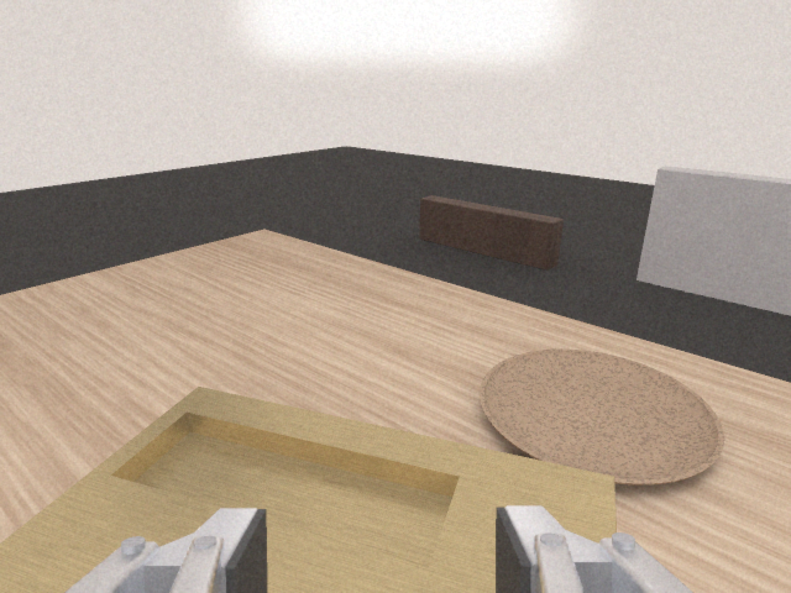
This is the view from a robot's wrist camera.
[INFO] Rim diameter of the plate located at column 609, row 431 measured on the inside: 0.129 meters
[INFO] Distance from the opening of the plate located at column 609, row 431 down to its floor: 0.008 meters
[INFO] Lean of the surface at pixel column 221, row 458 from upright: 90°
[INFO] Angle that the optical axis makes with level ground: 23°
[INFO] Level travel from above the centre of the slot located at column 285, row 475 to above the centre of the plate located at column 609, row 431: 0.188 meters
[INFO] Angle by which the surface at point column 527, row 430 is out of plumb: 89°
